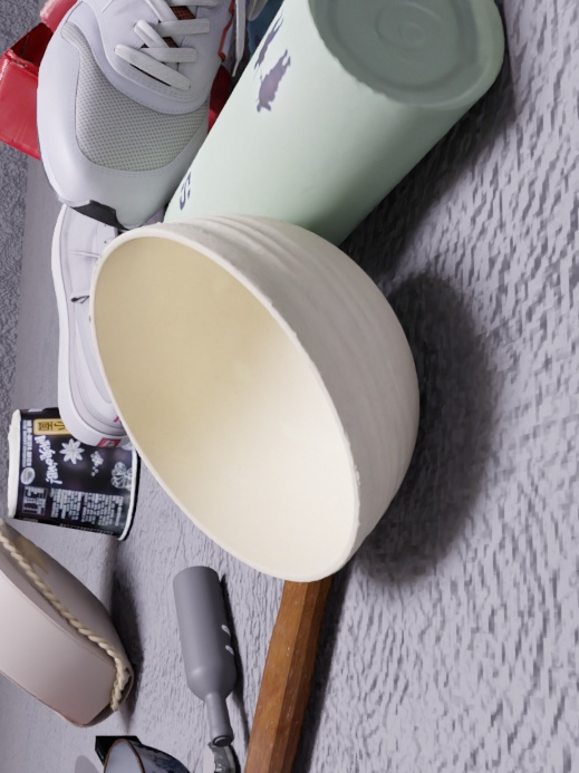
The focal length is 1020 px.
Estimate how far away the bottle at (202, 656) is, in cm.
60.2
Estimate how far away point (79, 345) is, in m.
0.783
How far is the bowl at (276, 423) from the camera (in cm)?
40.7
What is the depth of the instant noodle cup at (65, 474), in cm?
97.5
